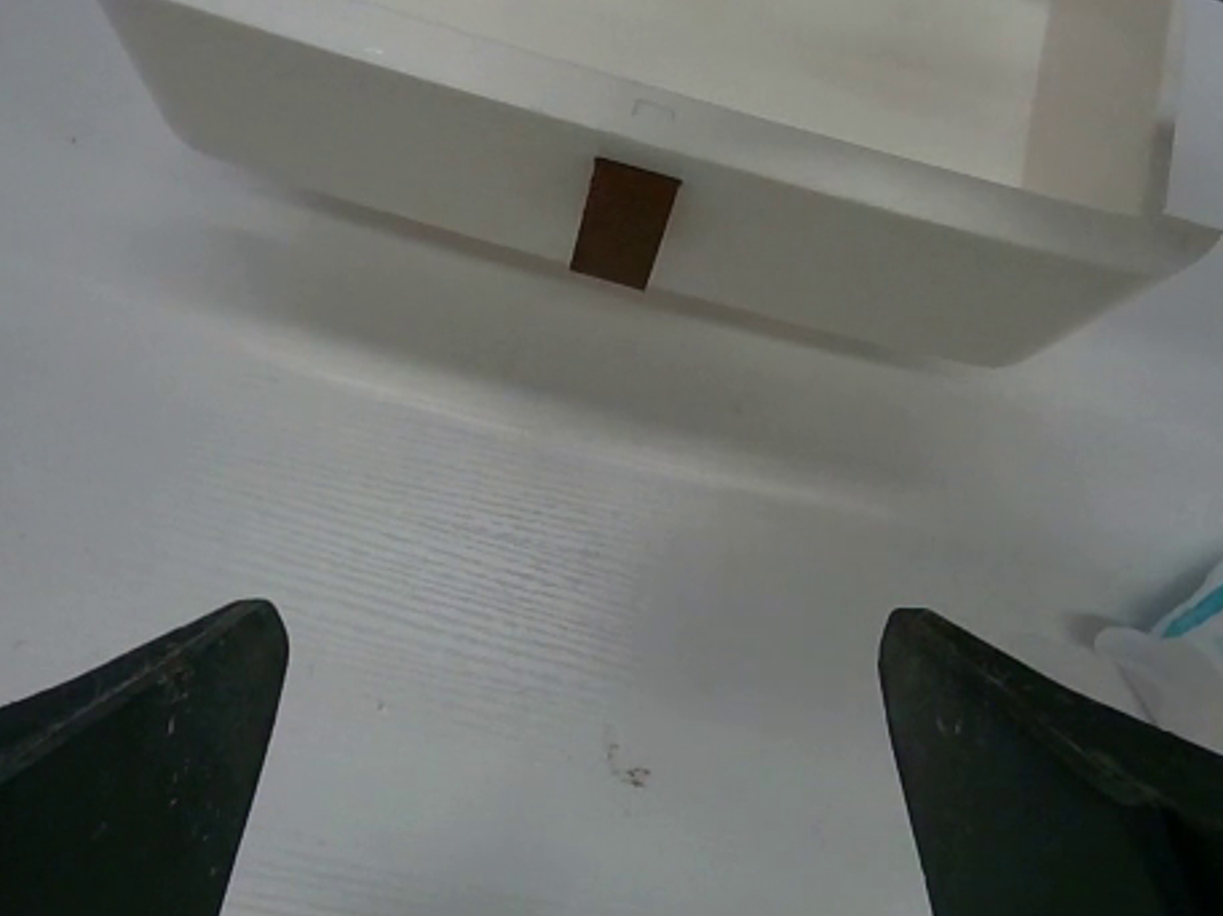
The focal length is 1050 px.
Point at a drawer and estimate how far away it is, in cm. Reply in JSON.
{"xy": [903, 97], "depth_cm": 30.7}
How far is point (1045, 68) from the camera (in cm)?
30.8
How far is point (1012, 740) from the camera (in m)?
0.101
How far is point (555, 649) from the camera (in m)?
0.341
